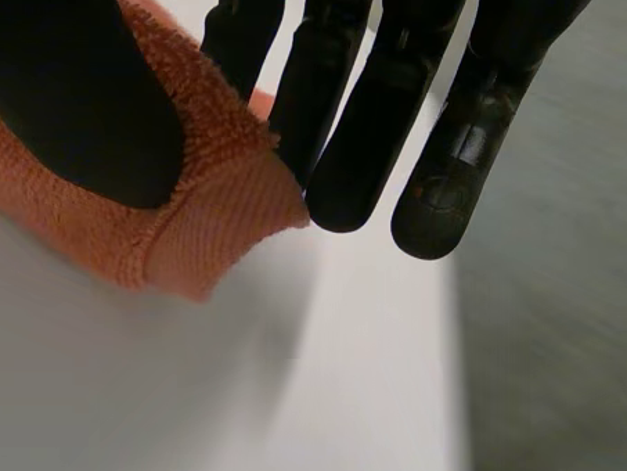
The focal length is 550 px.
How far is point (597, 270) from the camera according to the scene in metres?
0.73

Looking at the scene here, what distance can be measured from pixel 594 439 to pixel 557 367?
0.535 feet

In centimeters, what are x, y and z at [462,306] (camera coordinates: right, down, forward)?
(21.3, 10.3, 80.5)

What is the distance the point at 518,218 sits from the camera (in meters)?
0.72

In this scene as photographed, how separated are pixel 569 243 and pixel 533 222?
0.05 metres

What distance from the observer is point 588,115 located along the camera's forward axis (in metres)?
0.64

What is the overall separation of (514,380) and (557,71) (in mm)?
468

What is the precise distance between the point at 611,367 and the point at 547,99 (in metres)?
0.42

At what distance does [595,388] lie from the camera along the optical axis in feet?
2.75

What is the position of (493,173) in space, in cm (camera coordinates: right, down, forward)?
(21.8, -7.5, 68.9)

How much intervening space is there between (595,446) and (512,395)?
164mm

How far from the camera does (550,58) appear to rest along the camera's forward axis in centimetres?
60.9

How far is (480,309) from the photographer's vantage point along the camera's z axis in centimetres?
80.0

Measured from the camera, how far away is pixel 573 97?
629 millimetres

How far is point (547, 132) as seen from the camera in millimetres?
654

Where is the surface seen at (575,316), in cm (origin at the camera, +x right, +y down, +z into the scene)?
(35.6, 11.1, 77.7)

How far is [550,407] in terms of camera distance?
874 mm
